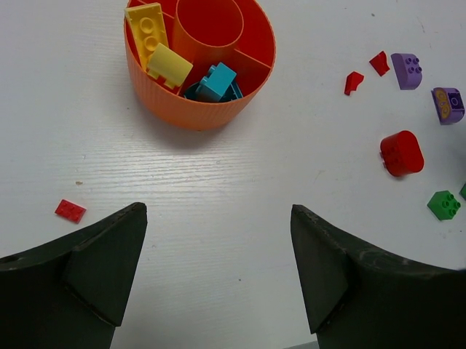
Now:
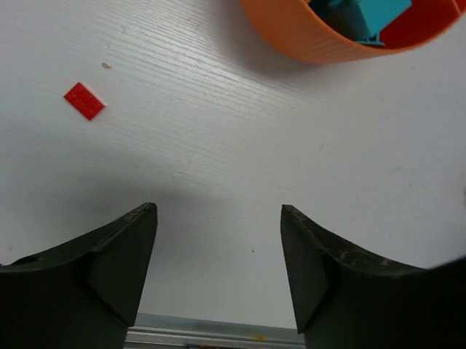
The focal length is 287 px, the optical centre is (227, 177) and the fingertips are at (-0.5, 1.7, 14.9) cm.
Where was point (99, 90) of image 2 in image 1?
[79, 200]
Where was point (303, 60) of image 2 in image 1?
[206, 128]
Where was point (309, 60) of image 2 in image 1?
[209, 126]
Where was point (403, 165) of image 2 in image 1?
[323, 168]
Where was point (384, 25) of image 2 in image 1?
[225, 88]
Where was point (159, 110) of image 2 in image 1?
[123, 198]
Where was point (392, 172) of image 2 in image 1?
[317, 176]
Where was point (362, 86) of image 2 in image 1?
[260, 128]
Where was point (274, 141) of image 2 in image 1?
[216, 188]
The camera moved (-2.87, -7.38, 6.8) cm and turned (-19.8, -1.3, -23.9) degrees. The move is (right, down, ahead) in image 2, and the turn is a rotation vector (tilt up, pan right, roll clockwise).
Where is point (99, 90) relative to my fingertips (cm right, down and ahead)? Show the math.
Same point in image 1: (79, 200)
Lens distortion: small
Corrected for the turn = (79, 200) rotated by (19.8, 1.3, 23.9) degrees = (102, 36)
Disparity in y = 36 - 90 = -54 px
Pixels from centre = 36 - 177 = -141 px
Depth = (focal length * move down - pixels from centre * move ahead) / disparity = (287 * (-7.38) - (-141) * 6.8) / (-54) = (-2118.06 - (-958.8)) / (-54) = -1159.26 / (-54) = 21.5 cm
Right of the camera = (x - centre x) * depth / focal length = (99 - 227) * 21.5 / 287 = -9.6 cm
Down from the camera = (y - centre y) * depth / focal length = (90 - 177) * 21.5 / 287 = -6.5 cm
From the fingertips = (right, down, depth) - fingertips = (-9.6, -6.5, 21.5) - (-0.5, 1.7, 14.9) = (-9.1, -8.2, 6.6) cm
Between the fingers? no
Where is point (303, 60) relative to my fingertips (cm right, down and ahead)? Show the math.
Same point in image 1: (206, 128)
Lens distortion: small
Corrected for the turn = (206, 128) rotated by (19.8, 1.3, 23.9) degrees = (257, 14)
Disparity in x = 257 - 303 = -46 px
Pixels from centre = 257 - 227 = 30 px
Depth = (focal length * move right - pixels from centre * move ahead) / disparity = (287 * (-2.87) - 30 * 6.8) / (-46) = (-823.69 - 204) / (-46) = -1027.69 / (-46) = 22.3 cm
Right of the camera = (x - centre x) * depth / focal length = (303 - 227) * 22.3 / 287 = 5.9 cm
Down from the camera = (y - centre y) * depth / focal length = (60 - 177) * 22.3 / 287 = -9.1 cm
From the fingertips = (right, down, depth) - fingertips = (5.9, -9.1, 22.3) - (-0.5, 1.7, 14.9) = (6.4, -10.8, 7.4) cm
Between the fingers? no
